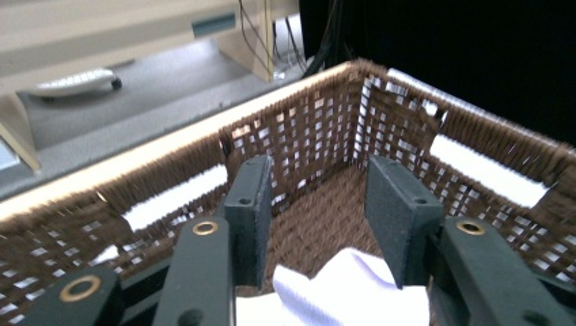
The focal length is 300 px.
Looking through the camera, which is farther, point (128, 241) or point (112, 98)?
point (112, 98)

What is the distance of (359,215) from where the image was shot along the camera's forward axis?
0.286 meters

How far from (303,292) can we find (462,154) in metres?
0.160

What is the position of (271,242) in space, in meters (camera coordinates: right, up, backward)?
(-0.016, -0.071, -0.266)

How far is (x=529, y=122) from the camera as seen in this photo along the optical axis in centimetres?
99.8

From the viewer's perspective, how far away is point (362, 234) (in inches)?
10.70

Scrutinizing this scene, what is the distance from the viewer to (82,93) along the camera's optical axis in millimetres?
1623

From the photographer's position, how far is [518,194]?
0.679ft

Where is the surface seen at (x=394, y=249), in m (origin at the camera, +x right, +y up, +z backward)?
(0.029, -0.024, -0.081)

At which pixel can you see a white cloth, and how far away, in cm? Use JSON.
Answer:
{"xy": [347, 288], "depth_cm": 21.6}

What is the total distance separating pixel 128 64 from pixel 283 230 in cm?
202.1

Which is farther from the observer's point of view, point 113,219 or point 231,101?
point 231,101

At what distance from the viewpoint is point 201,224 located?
0.229 feet

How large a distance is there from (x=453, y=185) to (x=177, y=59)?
201.4cm

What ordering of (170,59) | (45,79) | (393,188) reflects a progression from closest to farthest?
(393,188) → (45,79) → (170,59)

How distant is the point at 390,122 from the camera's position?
268mm

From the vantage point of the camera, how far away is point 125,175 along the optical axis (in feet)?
0.596

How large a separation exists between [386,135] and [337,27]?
120.5cm
